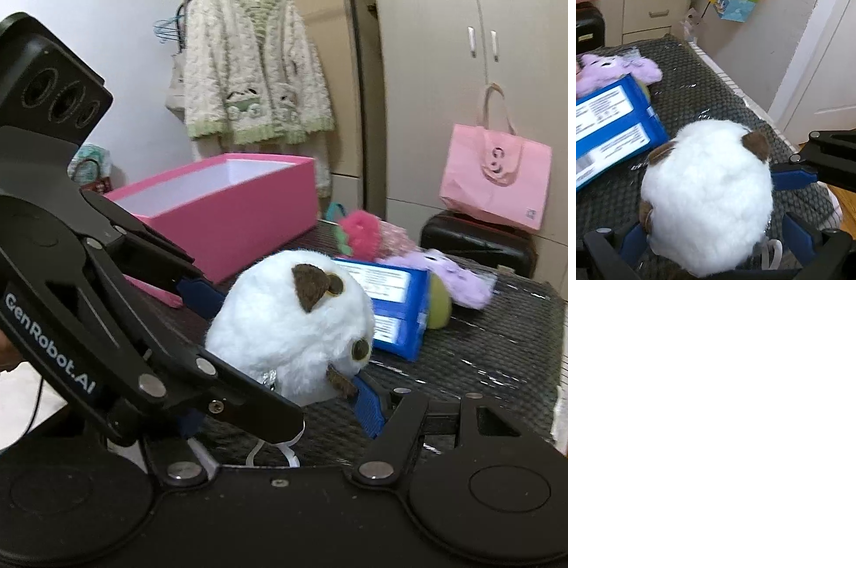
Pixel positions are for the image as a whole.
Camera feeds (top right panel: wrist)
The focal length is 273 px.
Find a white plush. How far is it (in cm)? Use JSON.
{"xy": [708, 198], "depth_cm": 11.5}
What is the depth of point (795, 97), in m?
0.98
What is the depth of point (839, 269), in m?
0.07
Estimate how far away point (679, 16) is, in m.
1.19
